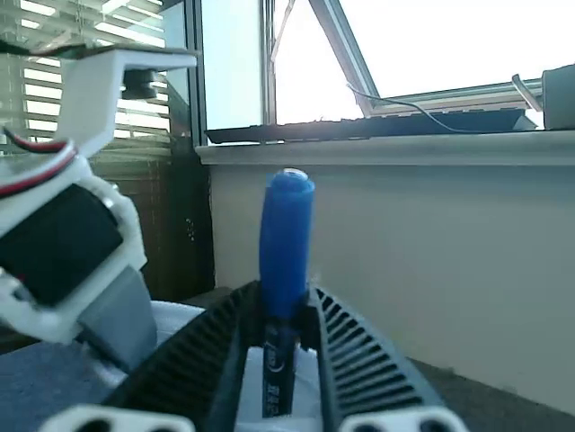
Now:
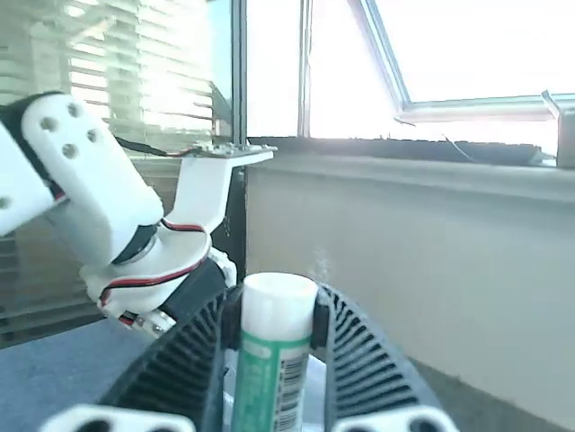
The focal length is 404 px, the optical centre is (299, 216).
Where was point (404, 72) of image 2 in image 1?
[372, 67]
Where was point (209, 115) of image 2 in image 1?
[166, 112]
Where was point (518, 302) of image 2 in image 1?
[511, 286]
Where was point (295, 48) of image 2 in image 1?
[257, 42]
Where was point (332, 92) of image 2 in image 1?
[299, 88]
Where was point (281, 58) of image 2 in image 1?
[243, 53]
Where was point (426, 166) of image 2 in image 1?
[401, 143]
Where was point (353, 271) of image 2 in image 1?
[329, 268]
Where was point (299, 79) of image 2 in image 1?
[263, 75]
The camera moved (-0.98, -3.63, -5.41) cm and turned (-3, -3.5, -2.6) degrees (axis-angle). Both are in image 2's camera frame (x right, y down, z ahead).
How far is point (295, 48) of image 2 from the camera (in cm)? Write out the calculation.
Match in image 1: (257, 42)
Lens distortion: small
With the camera's turn undone = (257, 42) rotated by (3, 3.5, 2.6) degrees = (290, 16)
Disparity in y = 16 - 48 = -32 px
Pixels from centre = 16 - 216 = -200 px
Depth = (focal length * move down - pixels from centre * move ahead) / disparity = (404 * (-3.63) - (-200) * (-5.41)) / (-32) = (-1466.52 - 1082) / (-32) = -2548.52 / (-32) = 79.6 cm
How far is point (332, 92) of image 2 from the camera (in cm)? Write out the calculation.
Match in image 1: (299, 88)
Lens distortion: small
With the camera's turn undone = (299, 88) rotated by (3, 3.5, 2.6) degrees = (330, 65)
Disparity in y = 65 - 92 = -27 px
Pixels from centre = 65 - 216 = -151 px
Depth = (focal length * move down - pixels from centre * move ahead) / disparity = (404 * (-3.63) - (-151) * (-5.41)) / (-27) = (-1466.52 - 816.91) / (-27) = -2283.43 / (-27) = 84.6 cm
